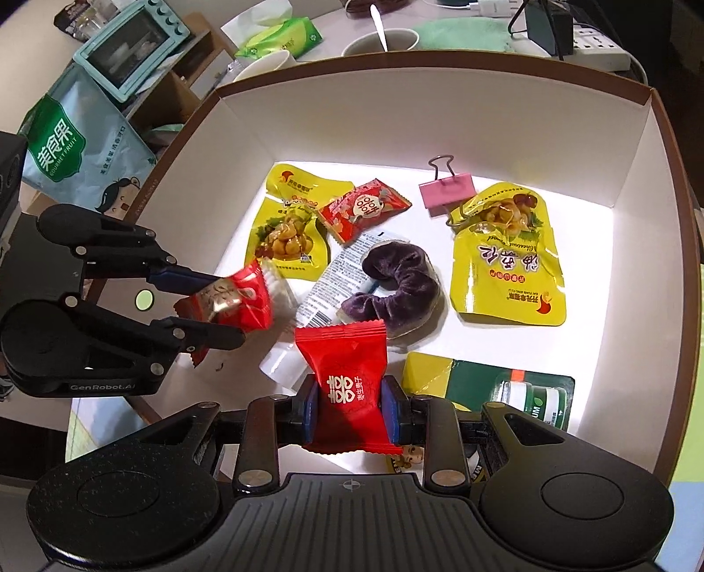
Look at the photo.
Camera-to-point (203, 252) range?
=> 29.0 cm.
How far off is point (370, 390) from whoever took this picture?
=> 13.6 cm.
depth from camera for point (405, 310)
=> 18.9 cm.
